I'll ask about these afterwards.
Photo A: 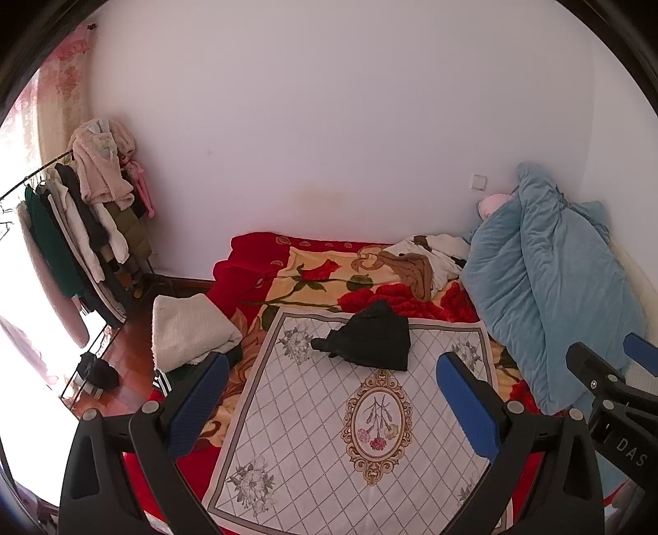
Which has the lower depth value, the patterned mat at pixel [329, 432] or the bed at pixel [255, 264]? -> The patterned mat is closest.
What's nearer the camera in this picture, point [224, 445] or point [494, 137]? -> Should be point [224, 445].
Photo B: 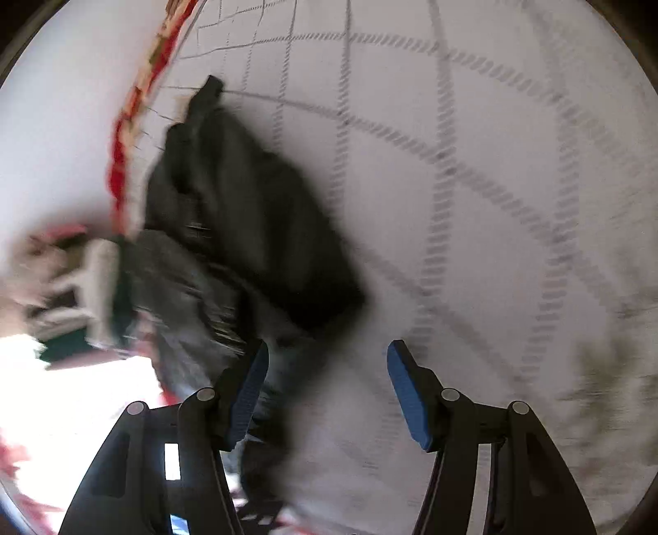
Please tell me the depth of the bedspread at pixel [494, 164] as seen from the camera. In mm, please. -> About 85 mm from the camera.
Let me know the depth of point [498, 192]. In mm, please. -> 87 mm, roughly.
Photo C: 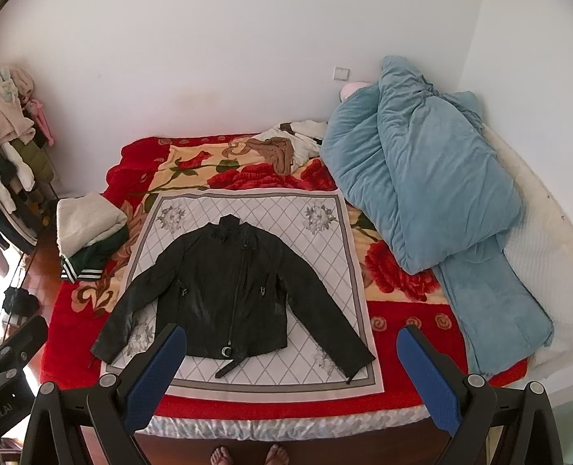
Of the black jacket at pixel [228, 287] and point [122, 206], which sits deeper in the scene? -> Point [122, 206], it's more distant.
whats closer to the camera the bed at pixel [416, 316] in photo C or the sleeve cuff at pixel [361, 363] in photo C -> Pretty sure it's the sleeve cuff.
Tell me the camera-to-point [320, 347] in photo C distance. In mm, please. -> The depth is 648 mm.
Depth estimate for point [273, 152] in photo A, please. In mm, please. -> 1076 mm from the camera.
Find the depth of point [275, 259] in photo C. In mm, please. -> Approximately 823 mm.
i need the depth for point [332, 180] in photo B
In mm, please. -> Looks like 139 mm.
